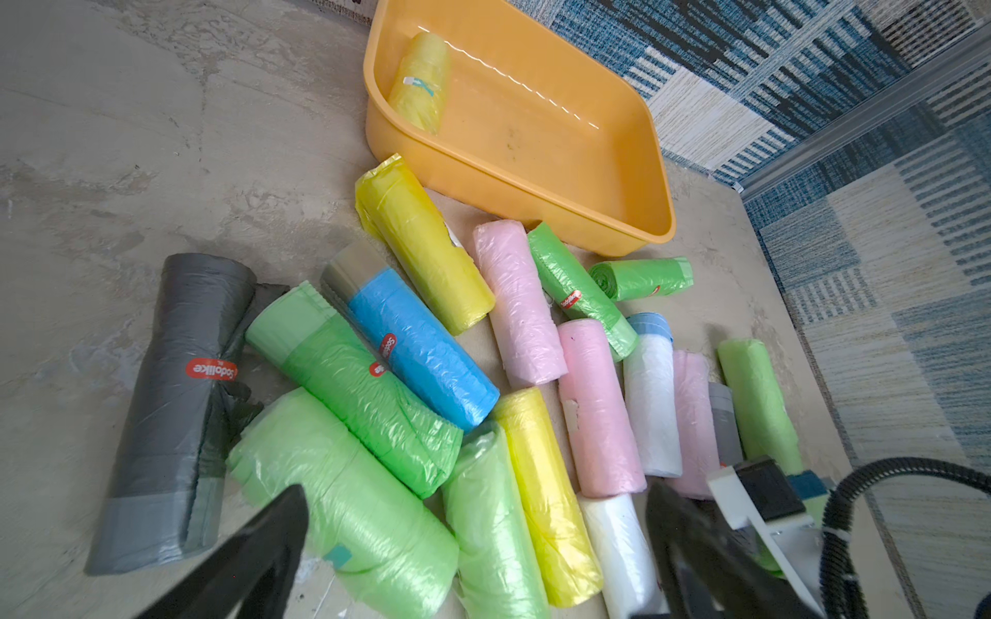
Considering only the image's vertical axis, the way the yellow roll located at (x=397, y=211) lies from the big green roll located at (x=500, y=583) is up.
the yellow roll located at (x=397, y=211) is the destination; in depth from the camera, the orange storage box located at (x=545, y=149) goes closer
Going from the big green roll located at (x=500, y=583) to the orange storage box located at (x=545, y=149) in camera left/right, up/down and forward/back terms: 3 inches to the right, 13 inches up and 9 inches forward.
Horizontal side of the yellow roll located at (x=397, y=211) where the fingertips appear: right
